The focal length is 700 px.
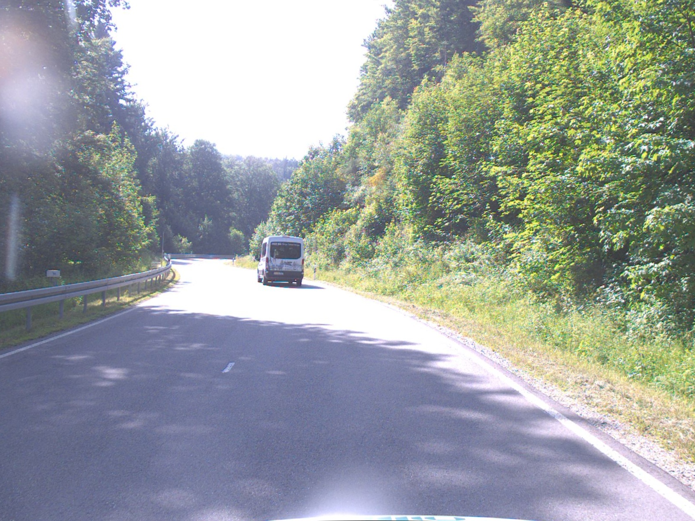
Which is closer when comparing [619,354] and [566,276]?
[619,354]

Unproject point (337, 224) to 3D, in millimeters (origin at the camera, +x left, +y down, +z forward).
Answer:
(829, -2865, 58882)

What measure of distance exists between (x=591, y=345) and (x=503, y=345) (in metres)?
1.78

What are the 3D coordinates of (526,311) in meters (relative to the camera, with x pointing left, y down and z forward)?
(-4.43, 1.20, 17.23)

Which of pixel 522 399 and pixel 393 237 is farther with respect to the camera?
pixel 393 237

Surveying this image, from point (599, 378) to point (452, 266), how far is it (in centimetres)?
2203

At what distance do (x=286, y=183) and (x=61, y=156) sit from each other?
35.5m

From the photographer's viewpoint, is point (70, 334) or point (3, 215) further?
point (3, 215)

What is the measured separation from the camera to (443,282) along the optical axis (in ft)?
91.7

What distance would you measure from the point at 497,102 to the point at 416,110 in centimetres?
893

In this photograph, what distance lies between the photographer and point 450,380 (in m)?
8.87

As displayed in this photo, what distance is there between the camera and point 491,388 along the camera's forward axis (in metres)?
8.43

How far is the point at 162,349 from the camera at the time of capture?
1180 centimetres

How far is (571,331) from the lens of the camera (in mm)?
14179

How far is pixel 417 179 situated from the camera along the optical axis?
124ft

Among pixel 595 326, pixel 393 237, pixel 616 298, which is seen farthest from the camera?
pixel 393 237

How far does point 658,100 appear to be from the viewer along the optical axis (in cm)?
1435

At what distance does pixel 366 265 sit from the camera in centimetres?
4166

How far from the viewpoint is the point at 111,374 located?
9366 millimetres

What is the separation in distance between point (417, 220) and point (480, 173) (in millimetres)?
9422

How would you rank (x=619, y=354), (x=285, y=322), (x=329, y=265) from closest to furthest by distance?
(x=619, y=354)
(x=285, y=322)
(x=329, y=265)

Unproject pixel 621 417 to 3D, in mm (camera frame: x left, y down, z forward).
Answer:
(-2762, 1509, 6983)

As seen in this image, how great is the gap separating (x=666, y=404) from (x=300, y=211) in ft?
229
